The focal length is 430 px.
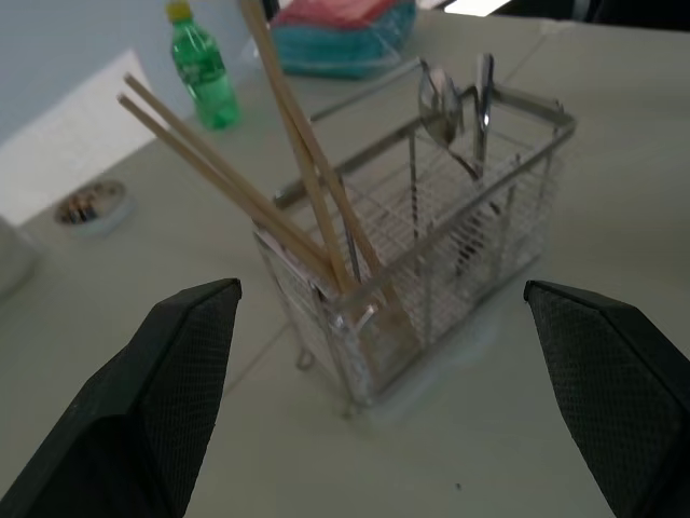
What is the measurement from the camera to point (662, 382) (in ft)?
0.198

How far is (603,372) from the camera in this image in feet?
0.240

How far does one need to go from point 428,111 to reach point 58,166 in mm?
698

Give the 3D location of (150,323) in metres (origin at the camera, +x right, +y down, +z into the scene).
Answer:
(-0.033, 0.011, 0.073)

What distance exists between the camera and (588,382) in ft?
0.255

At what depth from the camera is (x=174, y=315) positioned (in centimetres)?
7.4

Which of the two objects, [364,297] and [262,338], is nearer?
[364,297]

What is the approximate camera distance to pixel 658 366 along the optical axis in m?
0.063

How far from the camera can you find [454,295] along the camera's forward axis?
32.9 cm

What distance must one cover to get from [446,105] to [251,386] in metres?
0.240

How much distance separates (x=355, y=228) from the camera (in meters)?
0.216

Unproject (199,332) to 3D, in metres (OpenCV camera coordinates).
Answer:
(-0.026, 0.013, 0.077)

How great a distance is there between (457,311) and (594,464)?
260 mm

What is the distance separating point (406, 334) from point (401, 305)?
37 millimetres

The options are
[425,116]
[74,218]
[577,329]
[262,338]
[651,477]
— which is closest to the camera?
[651,477]

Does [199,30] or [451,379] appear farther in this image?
[199,30]

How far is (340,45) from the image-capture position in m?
0.604

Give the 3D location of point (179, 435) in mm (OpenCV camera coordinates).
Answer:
(-26, 28, 68)

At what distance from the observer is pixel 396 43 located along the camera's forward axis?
63.9 cm

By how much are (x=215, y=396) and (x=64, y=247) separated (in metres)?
0.495

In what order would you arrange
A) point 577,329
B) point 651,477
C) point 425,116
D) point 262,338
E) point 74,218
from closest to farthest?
point 651,477
point 577,329
point 425,116
point 262,338
point 74,218

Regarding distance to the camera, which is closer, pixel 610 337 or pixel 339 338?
pixel 610 337

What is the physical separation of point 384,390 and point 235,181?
180mm
